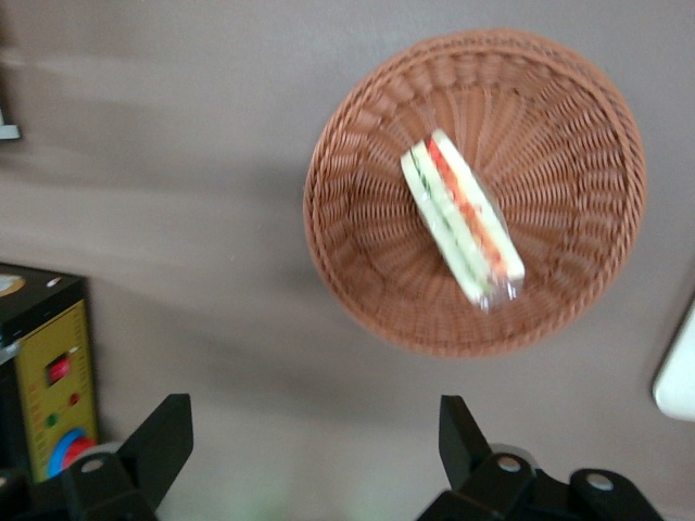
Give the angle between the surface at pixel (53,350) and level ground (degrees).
90 deg
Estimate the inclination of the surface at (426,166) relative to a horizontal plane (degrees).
45 deg
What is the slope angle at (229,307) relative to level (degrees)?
0 deg
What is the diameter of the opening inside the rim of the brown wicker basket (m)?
0.275 meters
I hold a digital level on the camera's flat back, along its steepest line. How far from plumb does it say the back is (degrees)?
70 deg
